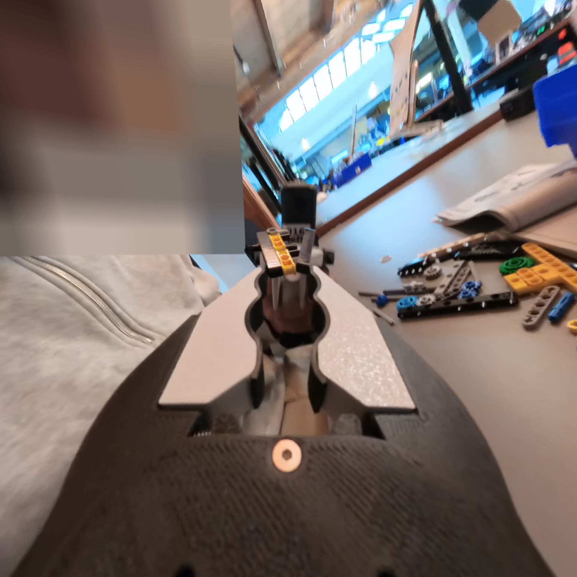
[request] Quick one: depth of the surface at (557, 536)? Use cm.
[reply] 8.7 centimeters
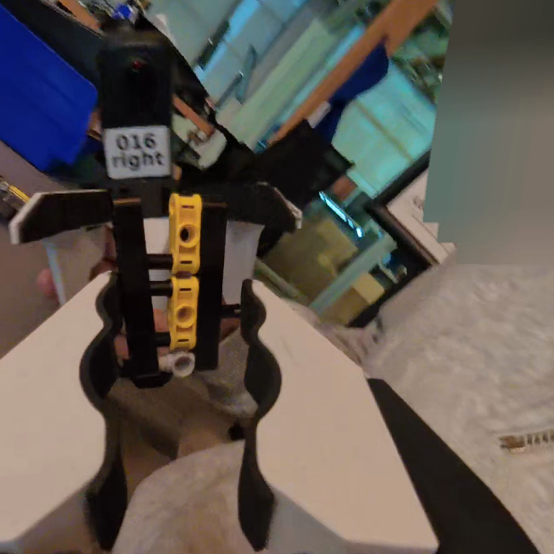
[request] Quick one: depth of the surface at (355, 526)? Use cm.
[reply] 6.5 centimeters
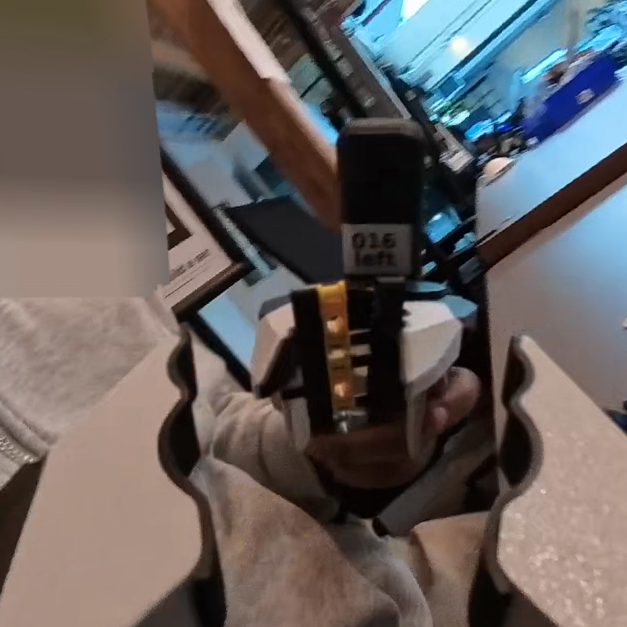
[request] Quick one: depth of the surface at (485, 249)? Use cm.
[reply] 81.8 centimeters
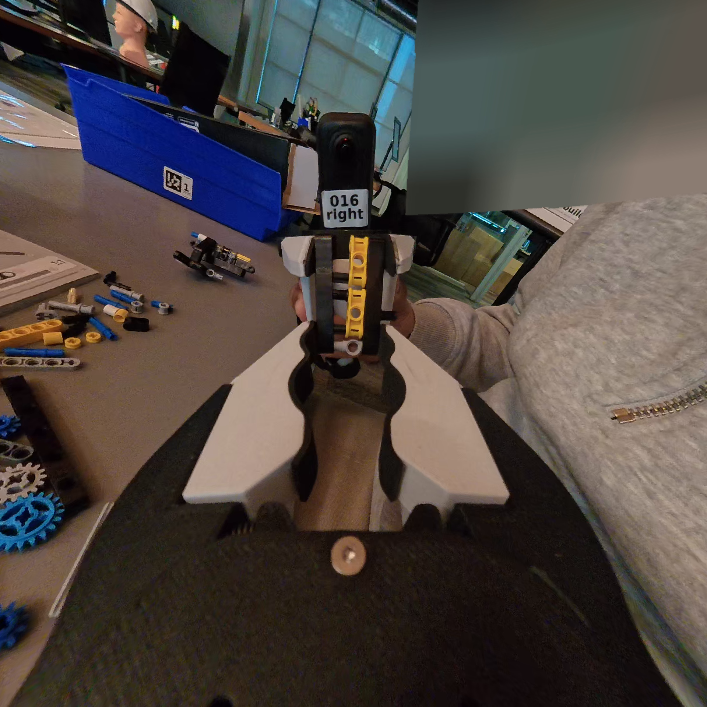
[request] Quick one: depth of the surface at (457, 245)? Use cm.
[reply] 394.5 centimeters
